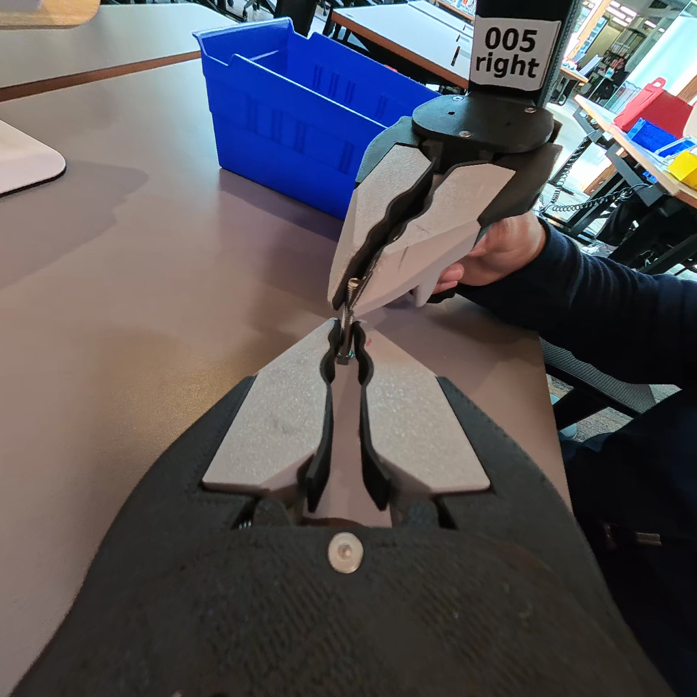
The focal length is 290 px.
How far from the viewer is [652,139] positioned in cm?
203.8

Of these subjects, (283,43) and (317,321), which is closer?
(317,321)

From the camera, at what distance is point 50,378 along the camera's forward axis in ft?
0.53

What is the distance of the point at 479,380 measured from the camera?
26.1cm

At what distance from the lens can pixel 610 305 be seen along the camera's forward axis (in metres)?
0.28

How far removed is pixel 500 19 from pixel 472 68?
0.03 metres

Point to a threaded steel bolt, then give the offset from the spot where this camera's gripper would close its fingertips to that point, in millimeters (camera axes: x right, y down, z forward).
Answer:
(347, 313), offset (0, 0, -29)

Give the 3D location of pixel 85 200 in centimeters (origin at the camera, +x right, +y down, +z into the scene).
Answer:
(-21.4, -12.1, 23.8)

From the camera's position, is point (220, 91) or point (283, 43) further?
point (283, 43)

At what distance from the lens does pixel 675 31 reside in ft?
13.30

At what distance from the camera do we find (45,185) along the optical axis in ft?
0.77

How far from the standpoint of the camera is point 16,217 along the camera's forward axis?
0.691ft

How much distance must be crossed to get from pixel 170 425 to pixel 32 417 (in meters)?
0.06

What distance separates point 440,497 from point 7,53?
0.59 m

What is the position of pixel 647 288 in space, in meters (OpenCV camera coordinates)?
(0.293, -0.059, 0.287)

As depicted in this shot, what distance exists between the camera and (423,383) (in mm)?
93

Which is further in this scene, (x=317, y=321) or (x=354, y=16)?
(x=354, y=16)

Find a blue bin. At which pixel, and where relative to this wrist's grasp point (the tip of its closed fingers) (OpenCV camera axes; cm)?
[286,151], offset (-6.0, -17.9, 13.4)

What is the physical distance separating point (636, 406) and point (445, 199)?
47.0cm
